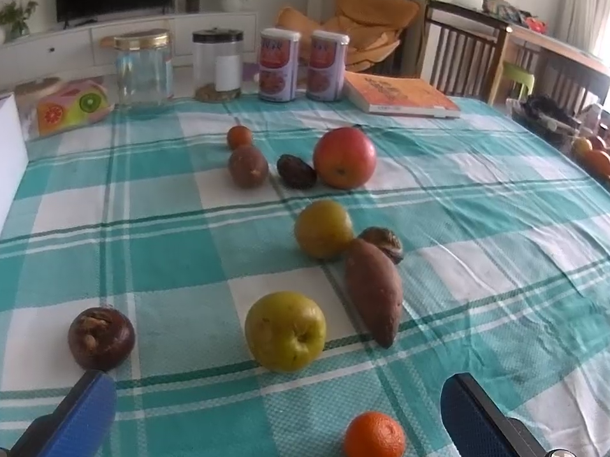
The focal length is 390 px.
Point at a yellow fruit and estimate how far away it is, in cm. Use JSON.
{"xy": [325, 232], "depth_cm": 30.7}
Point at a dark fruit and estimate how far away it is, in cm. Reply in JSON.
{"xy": [297, 174], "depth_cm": 40.4}
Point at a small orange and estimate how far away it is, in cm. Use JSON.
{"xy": [375, 440], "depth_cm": 19.0}
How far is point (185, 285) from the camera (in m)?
0.298
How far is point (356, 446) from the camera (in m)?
0.193
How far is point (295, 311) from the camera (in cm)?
22.5
